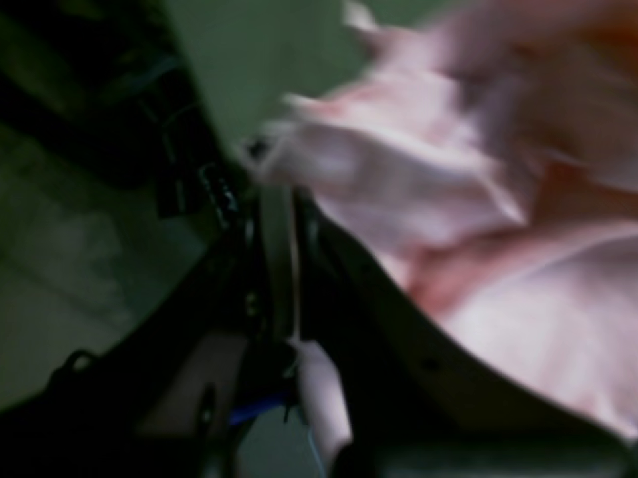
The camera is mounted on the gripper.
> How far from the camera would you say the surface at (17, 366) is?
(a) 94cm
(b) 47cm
a
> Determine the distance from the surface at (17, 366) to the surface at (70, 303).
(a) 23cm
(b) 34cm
a
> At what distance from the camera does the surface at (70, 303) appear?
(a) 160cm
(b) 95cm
b
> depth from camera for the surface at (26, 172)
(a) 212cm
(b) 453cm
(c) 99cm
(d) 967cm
c
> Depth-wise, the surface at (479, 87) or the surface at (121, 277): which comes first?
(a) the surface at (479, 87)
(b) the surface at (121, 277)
a
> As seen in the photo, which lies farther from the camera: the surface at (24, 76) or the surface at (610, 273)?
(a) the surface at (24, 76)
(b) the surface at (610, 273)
a
